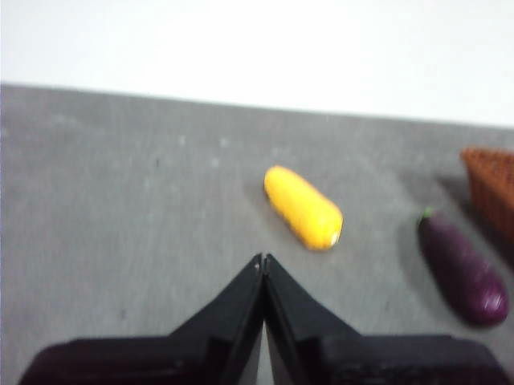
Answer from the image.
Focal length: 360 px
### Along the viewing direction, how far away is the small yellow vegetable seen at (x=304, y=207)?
37.5 centimetres

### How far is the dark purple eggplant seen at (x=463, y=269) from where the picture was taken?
32.7 centimetres

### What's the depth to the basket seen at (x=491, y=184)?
44.0 centimetres

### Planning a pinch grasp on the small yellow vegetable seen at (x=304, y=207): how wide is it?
5.1 centimetres

